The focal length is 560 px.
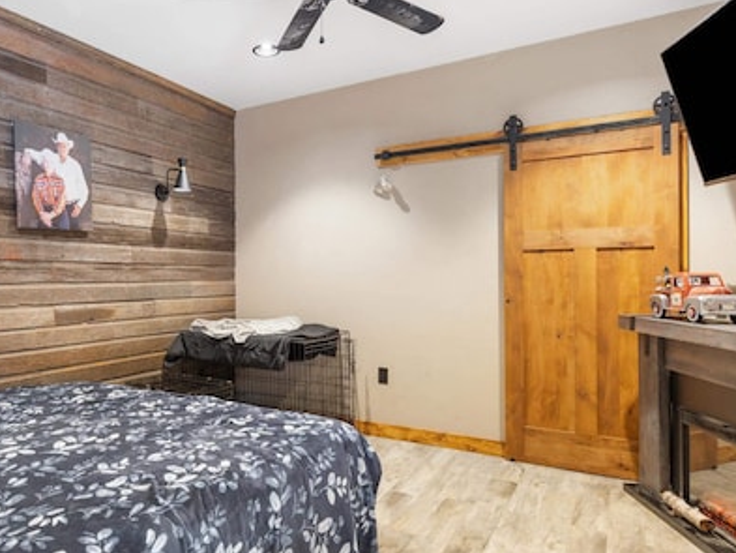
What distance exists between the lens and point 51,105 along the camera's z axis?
2928 millimetres

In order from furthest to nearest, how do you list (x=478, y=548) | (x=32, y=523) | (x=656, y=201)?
(x=656, y=201) > (x=478, y=548) > (x=32, y=523)

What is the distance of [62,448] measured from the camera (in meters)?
1.74

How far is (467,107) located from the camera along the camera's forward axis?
150 inches

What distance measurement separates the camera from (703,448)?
2.96 m

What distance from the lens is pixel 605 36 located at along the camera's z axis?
3.47 meters

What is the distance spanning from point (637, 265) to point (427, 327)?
127cm

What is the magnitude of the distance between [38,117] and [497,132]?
2.76 meters

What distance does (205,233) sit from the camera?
4.24m

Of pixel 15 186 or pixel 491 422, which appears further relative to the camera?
pixel 491 422

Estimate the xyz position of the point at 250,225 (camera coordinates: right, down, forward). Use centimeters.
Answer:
(-99, -42, 453)

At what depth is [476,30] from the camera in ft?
11.1

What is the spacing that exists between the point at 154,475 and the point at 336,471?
699 mm

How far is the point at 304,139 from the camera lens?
14.2 ft

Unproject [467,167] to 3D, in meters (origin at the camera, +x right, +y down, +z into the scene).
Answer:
(0.62, -0.71, 3.81)

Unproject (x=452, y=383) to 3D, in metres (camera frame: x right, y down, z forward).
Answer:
(0.53, 0.71, 3.85)

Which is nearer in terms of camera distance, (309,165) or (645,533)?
(645,533)

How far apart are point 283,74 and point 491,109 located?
4.63ft

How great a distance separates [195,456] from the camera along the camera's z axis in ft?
5.67

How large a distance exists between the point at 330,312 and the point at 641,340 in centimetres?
199

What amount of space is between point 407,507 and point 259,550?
1.42 meters

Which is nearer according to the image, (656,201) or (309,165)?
(656,201)

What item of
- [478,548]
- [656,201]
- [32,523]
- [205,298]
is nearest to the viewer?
[32,523]
